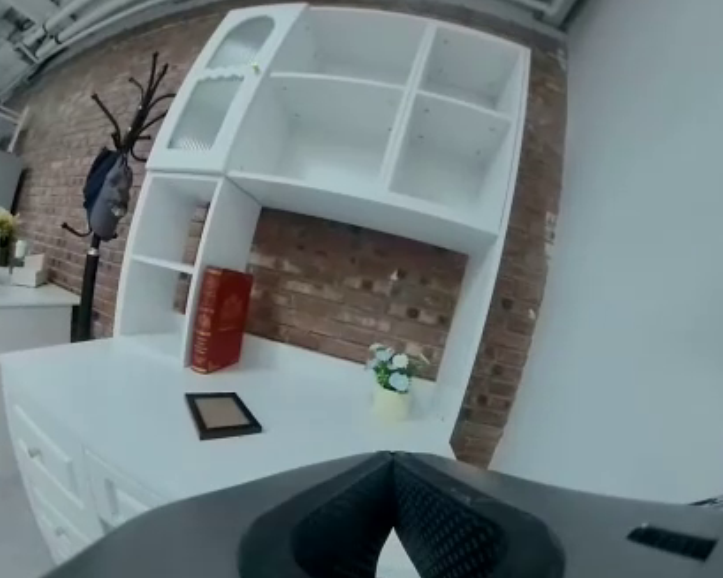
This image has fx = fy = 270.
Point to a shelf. (419, 108)
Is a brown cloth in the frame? No.
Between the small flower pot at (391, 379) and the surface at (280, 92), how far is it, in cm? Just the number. 87.6
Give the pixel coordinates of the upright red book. (220, 320)
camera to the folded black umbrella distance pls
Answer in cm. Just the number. No folded black umbrella in view.
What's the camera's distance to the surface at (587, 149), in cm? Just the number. 70.1
